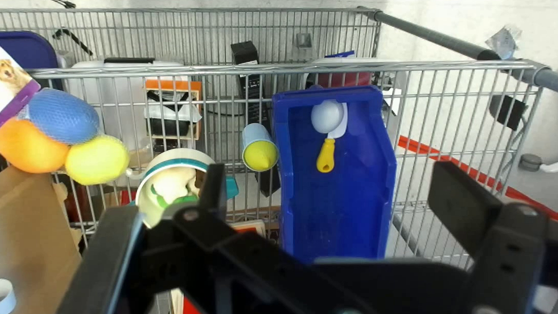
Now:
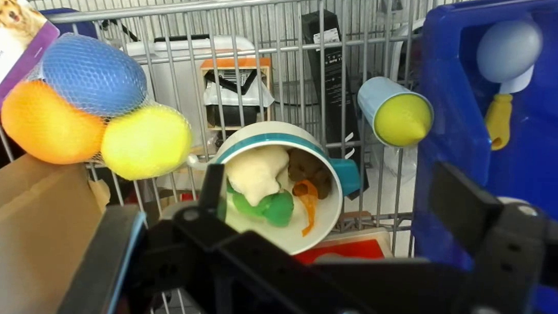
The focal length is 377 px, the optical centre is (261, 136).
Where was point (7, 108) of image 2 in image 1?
[0, 136]
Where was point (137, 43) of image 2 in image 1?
[89, 61]
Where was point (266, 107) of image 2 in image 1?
[195, 122]
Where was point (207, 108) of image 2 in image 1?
[148, 120]
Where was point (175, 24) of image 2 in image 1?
[123, 38]
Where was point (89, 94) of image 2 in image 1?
[61, 131]
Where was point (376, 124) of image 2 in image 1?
[244, 157]
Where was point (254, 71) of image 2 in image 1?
[186, 93]
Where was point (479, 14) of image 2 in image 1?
[299, 101]
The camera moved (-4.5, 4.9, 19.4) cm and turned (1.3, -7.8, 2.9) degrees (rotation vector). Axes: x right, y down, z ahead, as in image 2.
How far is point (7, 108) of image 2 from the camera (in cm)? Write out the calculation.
In image 1: (0, 136)
Lens distortion: small
Without the rotation = (0, 136) rotated by (-1.3, 7.8, -2.9) degrees = (70, 155)
Parallax in x = 70 − 7 = 63 px
Pixels from centre = 70 − 261 = -191 px
Depth = (focal length × move right − pixels from centre × move ahead) / parallax = (377 × (-4.5) − (-191) × 19.4) / 63 = (-1696.5 − (-3705.4)) / 63 = 2008.9 / 63 = 31.9 cm
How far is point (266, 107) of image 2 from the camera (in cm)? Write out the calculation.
In image 1: (195, 122)
Lens distortion: small
Without the rotation = (195, 122) rotated by (-1.3, 7.8, -2.9) degrees = (247, 133)
Parallax in y = 133 − 107 = 26 px
Pixels from centre = 133 − 136 = -3 px
Depth = (focal length × move down − pixels from centre × move ahead) / parallax = (377 × 4.9 − (-3) × 19.4) / 26 = (1847.3 − (-58.2)) / 26 = 1905.5 / 26 = 73.3 cm
